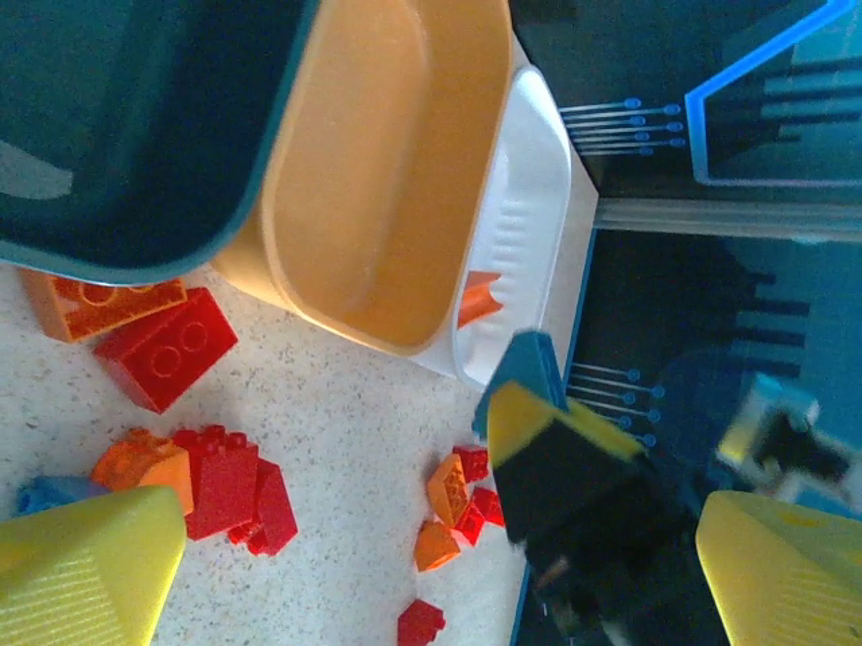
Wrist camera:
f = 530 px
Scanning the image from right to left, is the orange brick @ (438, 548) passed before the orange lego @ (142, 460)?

Yes.

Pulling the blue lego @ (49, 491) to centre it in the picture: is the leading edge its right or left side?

Right.

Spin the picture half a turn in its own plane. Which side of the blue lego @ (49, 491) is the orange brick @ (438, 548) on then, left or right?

Left.

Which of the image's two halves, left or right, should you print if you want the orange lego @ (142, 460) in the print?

Left.

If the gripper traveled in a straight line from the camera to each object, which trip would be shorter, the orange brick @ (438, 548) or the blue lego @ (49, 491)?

The blue lego.

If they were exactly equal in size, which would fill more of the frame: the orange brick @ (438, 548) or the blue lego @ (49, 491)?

The blue lego.

